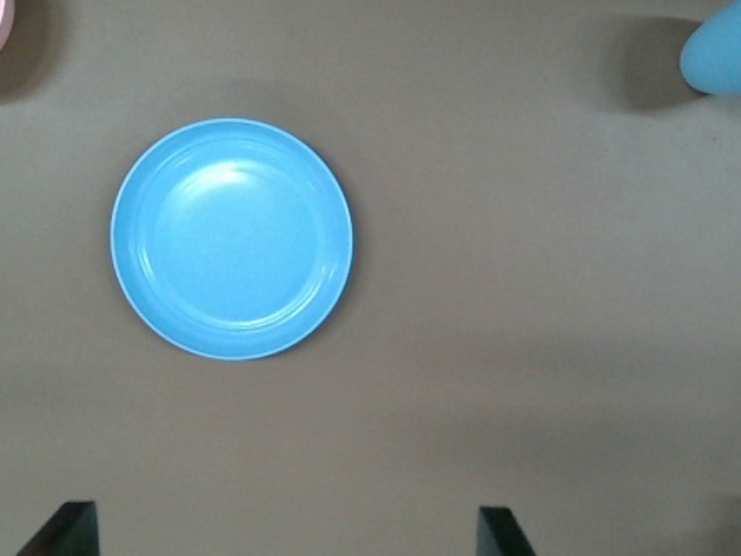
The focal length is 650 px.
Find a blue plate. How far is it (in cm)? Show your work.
Pixel: (232, 237)
Edge pixels: (109, 239), (354, 239)
Size in the image = 354 − 109 = 245 px
Real size ≈ 20.1 cm
Distance from the camera = focal length × real size ÷ size in the image = 650 × 20.1 ÷ 245 = 53.3 cm
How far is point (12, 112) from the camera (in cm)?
53.5
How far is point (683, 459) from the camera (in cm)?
58.1
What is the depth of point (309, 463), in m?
0.579
